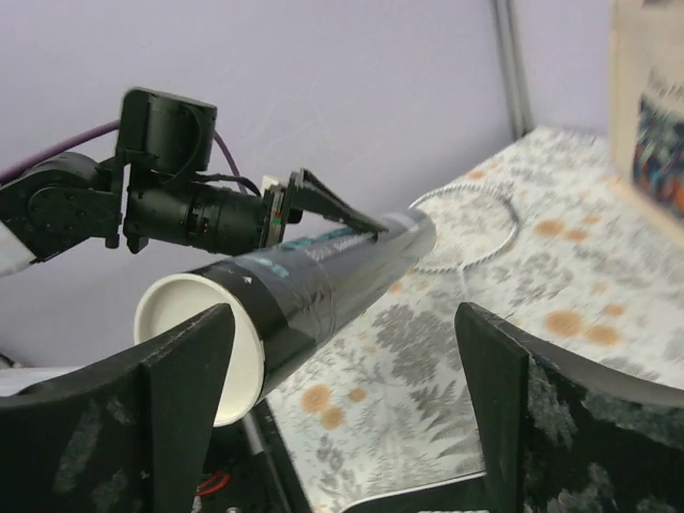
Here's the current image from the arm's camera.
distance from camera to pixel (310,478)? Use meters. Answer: Approx. 0.438 m.
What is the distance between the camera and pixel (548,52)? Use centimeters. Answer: Approx. 73.4 cm.
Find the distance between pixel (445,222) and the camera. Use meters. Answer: Approx. 0.706 m.
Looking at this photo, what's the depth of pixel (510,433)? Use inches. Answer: Approx. 4.0 in.
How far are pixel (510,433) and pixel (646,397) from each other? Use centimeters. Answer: Approx. 4.2 cm.
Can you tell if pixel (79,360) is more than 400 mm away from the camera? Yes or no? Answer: Yes.
